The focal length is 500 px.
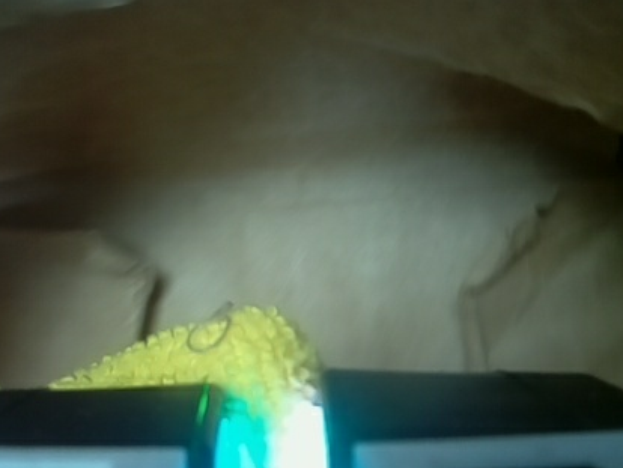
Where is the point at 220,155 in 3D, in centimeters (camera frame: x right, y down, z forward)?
(-2.8, -2.5, 15.5)

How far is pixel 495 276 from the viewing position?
5.72 inches

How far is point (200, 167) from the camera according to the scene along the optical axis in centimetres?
15.8

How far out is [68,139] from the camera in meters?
0.149

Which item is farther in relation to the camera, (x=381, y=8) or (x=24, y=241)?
(x=24, y=241)

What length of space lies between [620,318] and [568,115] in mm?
57

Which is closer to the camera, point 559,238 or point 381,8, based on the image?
point 381,8

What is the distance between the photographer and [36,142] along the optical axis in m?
0.148

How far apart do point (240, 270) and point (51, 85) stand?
0.076 m

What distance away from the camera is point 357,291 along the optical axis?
0.151 metres

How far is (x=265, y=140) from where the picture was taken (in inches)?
5.99

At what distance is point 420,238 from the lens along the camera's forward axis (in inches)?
5.92

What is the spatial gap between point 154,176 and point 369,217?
0.232 ft

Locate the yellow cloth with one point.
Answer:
(232,355)

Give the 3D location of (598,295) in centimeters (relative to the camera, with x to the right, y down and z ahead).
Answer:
(7.8, 1.7, 14.0)

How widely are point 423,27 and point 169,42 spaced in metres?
0.061

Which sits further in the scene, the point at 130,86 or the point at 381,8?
the point at 130,86

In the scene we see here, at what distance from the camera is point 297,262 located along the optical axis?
154mm
